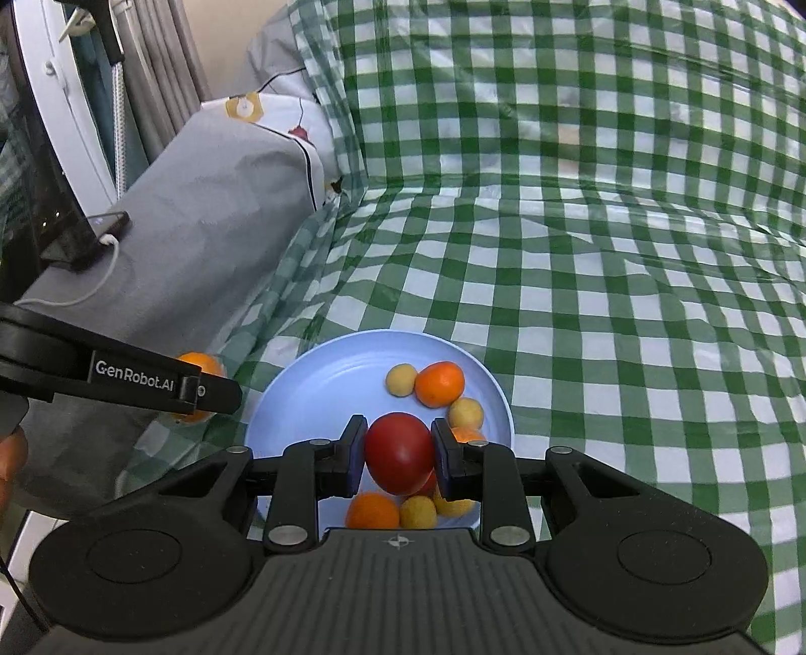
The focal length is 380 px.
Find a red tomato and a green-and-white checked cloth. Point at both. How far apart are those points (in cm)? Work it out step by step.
Red tomato: at (398, 449), depth ≈ 12.6 cm
Green-and-white checked cloth: at (572, 194), depth ≈ 48.1 cm
Difference across the image ≈ 35.3 cm
Depth difference = 48.1 − 12.6 = 35.5 cm
Distance = √(difference across the image² + depth difference²) = √(35.3² + 35.5²) = 50.1 cm
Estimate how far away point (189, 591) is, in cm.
3.9
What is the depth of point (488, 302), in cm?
37.6
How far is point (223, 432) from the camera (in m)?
0.29
